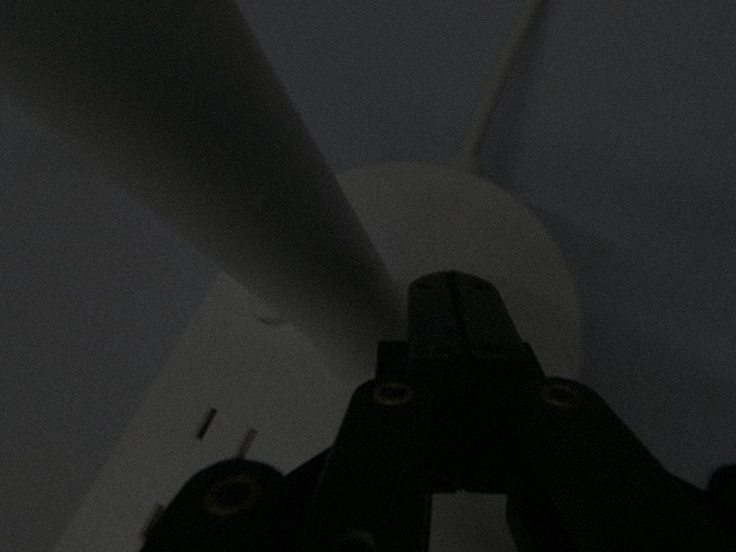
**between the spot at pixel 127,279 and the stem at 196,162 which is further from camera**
The spot at pixel 127,279.

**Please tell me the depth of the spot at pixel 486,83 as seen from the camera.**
Approximately 7.0 in.

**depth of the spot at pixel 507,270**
Approximately 4.7 in.

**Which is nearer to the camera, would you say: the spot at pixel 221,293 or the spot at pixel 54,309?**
The spot at pixel 221,293.

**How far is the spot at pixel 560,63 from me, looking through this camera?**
Approximately 7.0 in.

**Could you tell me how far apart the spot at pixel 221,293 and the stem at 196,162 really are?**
Approximately 3.7 in.

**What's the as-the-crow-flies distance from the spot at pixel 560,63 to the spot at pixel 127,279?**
Approximately 7.0 in.

